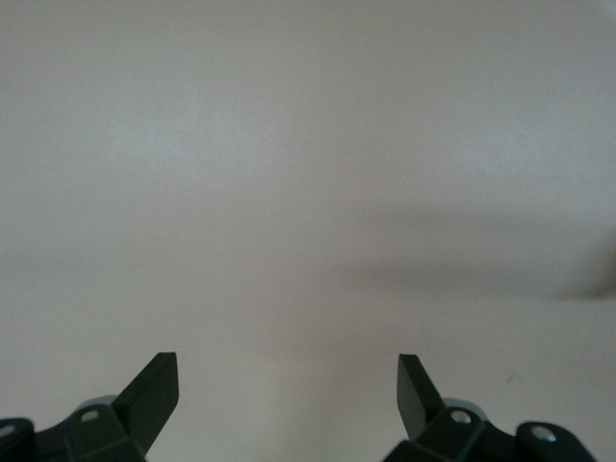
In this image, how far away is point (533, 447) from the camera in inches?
3.59

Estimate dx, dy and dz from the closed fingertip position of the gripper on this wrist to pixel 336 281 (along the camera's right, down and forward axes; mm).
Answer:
(51, 13, 442)

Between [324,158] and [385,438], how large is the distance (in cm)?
49.4

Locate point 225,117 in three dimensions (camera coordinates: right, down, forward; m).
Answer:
(-0.130, -0.178, 0.566)

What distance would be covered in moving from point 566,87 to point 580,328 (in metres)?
0.39

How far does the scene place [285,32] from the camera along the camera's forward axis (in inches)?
21.47

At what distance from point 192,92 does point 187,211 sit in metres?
0.18

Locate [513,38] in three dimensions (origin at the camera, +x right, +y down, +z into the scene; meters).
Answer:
(0.299, -0.291, 0.545)

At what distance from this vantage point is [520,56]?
1.801 ft

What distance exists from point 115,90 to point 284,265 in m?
0.37

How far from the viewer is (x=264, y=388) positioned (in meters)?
0.64

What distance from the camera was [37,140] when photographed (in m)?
0.57

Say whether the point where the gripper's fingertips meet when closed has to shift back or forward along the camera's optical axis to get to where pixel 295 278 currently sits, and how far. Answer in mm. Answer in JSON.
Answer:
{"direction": "forward", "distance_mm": 441}

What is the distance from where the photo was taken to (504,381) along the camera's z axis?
63.2cm

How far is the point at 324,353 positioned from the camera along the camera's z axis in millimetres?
626

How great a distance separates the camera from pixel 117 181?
1.908 ft

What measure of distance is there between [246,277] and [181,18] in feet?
1.32

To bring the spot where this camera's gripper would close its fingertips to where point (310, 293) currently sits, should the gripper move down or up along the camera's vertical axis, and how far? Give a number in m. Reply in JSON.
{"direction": "down", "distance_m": 0.032}

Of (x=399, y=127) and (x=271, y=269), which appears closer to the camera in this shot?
(x=399, y=127)

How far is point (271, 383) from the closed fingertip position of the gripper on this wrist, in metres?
0.51

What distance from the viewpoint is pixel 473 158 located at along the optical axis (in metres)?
0.57

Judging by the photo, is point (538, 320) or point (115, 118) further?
point (538, 320)

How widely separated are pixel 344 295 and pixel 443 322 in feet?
0.56

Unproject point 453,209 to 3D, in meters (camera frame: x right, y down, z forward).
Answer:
(0.225, -0.041, 0.586)
